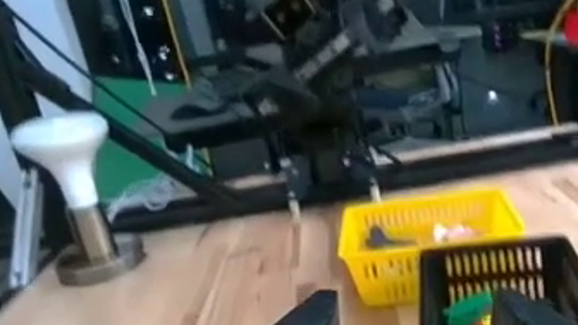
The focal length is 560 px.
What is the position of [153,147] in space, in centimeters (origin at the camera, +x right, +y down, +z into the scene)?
(-16.9, -1.8, 74.8)

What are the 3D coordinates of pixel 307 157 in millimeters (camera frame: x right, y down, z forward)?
(26, -6, 744)

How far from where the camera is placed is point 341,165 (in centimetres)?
73.1

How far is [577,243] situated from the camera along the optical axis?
1.600ft

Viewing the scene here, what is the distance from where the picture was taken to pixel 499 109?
3.242 m

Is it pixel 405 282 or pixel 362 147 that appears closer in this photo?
pixel 405 282

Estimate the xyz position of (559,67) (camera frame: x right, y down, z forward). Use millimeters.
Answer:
(1488, -526, 2945)

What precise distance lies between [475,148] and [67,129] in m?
0.529

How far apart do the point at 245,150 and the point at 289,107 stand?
626mm

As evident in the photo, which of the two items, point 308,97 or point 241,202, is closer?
point 308,97

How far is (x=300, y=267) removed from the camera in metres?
0.565

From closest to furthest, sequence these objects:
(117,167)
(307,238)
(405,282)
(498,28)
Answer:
(405,282) < (307,238) < (117,167) < (498,28)

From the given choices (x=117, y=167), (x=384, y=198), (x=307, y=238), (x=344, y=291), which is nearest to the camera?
(x=344, y=291)

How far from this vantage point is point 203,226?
29.59 inches

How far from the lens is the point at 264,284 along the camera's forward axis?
54.7cm

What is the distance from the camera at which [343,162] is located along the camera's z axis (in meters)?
0.731

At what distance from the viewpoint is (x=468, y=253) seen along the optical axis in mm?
413

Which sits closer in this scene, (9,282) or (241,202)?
(9,282)

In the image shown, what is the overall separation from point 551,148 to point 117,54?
3395 millimetres

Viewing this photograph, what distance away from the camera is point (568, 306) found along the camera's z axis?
0.363 metres

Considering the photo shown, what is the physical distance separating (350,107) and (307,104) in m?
0.182

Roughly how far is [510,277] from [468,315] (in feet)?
0.171

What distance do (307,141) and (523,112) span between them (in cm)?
285.5
